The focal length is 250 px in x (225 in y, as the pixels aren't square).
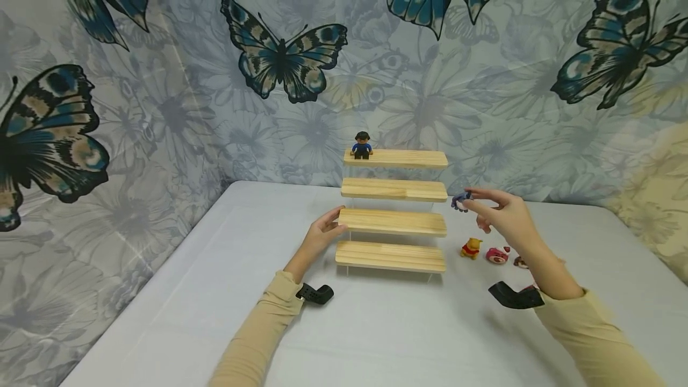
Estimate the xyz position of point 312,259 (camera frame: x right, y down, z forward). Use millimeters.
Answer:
(-42, 132, 452)

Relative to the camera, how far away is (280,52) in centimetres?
49.9

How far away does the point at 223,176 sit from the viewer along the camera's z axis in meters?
0.767

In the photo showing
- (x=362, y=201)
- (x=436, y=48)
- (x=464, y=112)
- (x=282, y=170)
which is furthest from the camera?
(x=282, y=170)

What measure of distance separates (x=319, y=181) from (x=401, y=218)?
31.6 cm

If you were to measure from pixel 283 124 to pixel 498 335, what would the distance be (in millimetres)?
619

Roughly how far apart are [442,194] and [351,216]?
6.98 inches

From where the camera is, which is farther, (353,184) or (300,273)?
(353,184)

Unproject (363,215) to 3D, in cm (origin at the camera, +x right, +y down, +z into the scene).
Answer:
(5.6, 4.8, 50.2)

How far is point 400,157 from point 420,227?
15.2 cm

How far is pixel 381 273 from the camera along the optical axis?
493 millimetres

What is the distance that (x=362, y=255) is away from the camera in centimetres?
46.8

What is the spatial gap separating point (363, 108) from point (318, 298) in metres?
0.449

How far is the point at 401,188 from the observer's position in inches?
19.29

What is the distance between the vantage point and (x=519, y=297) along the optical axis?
347mm

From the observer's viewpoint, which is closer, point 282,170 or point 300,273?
point 300,273

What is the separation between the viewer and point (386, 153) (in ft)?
1.652

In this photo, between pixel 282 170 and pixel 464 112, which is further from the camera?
pixel 282 170

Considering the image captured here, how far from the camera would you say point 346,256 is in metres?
0.468

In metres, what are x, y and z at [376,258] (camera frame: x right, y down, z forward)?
(0.075, 0.134, 0.465)

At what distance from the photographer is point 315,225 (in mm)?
491

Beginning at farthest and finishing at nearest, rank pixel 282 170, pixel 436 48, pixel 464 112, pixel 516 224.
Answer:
pixel 282 170 → pixel 464 112 → pixel 436 48 → pixel 516 224

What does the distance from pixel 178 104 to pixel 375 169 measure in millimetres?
500
